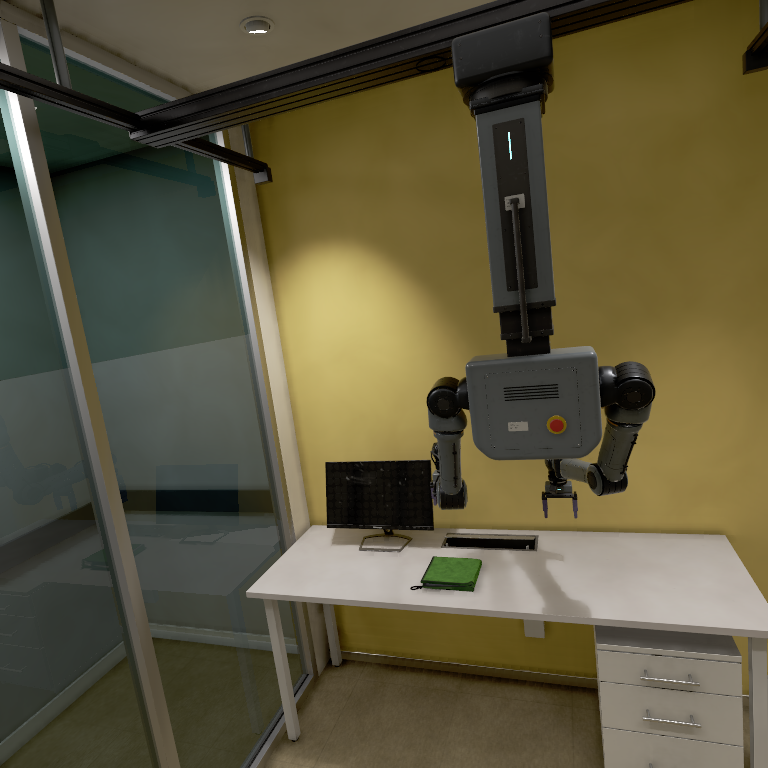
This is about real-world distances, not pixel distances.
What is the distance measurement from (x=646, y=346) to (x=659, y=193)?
560mm

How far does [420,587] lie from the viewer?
1953 mm

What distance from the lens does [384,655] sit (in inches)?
104.99

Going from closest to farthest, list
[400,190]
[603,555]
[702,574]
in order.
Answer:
[702,574]
[603,555]
[400,190]

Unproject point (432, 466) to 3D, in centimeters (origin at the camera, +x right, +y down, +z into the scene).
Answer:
(22.2, 37.7, 239.4)

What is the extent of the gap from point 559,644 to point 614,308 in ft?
4.95

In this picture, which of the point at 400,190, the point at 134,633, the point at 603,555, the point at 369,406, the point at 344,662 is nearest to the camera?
the point at 134,633

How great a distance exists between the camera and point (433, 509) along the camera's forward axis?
7.984 ft

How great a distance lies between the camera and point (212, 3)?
1471mm

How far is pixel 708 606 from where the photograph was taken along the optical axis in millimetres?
1645

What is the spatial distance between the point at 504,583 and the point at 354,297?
1.33 m

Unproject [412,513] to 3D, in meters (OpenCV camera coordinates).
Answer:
(0.122, 0.556, 2.250)

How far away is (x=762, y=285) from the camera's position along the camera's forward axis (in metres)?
1.86

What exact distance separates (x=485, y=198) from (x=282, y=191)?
1355 millimetres

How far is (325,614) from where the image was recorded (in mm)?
2652

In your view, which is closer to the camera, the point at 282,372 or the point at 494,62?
the point at 494,62

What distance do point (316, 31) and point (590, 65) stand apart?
98.7 centimetres

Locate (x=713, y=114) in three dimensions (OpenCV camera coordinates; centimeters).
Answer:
(113.8, -93.1, 181.0)

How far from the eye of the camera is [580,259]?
6.665ft

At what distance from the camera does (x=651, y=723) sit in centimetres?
175.5

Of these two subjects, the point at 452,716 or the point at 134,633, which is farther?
the point at 452,716

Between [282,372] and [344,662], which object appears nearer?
[282,372]

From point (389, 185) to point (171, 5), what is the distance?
99.6cm
